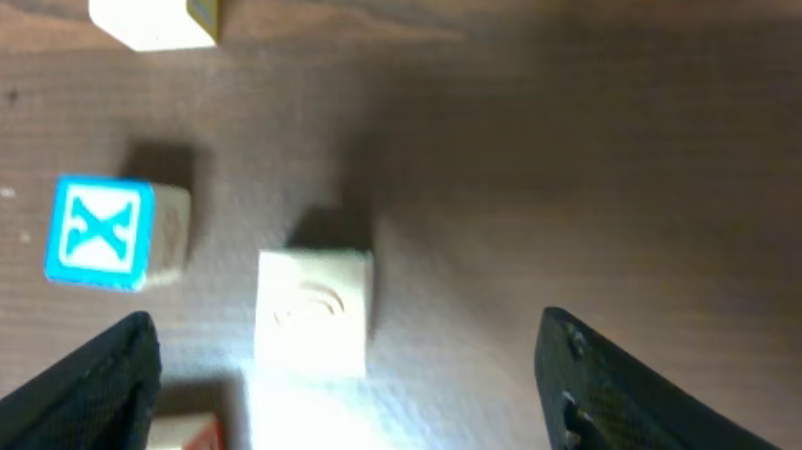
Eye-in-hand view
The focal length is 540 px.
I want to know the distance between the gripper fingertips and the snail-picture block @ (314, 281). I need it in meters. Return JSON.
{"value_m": 0.053}
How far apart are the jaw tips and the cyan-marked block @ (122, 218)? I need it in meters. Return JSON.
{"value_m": 0.086}
